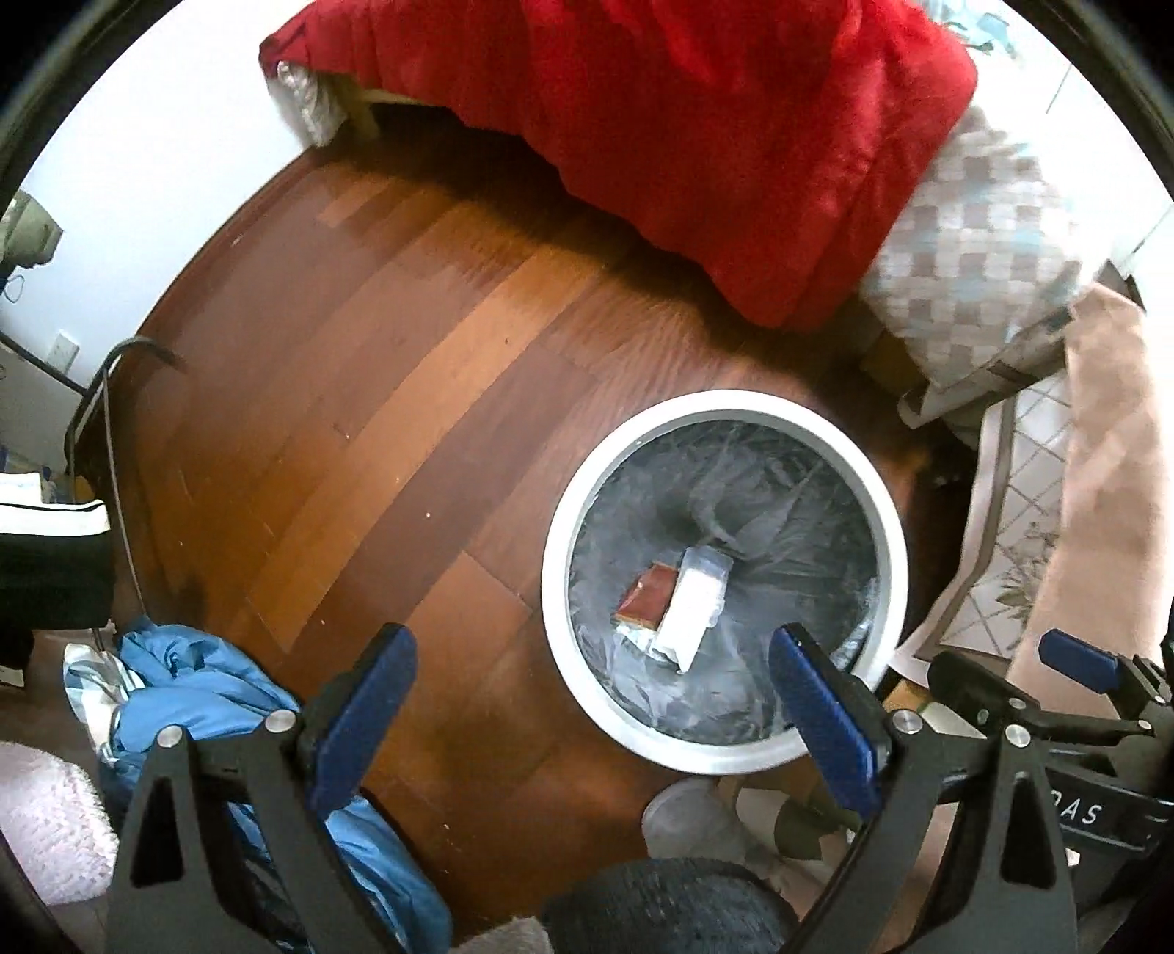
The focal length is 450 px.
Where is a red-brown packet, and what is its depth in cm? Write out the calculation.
Position in the image: (646, 591)
Endpoints: (634, 624), (663, 564)
Size in pixels = √((663 - 634)² + (624 - 564)²) = 67 px
Real size ≈ 7.4 cm
Depth = focal length × real size / size in pixels = 450 × 7.4 / 67 = 49.7 cm
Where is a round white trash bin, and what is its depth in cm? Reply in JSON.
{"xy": [558, 528], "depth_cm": 26.7}
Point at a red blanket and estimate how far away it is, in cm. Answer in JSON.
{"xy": [698, 130], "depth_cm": 35.8}
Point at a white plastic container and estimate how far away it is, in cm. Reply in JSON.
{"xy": [695, 597], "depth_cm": 47.6}
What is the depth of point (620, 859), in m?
0.438
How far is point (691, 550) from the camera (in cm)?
49.9
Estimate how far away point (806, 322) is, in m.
0.503
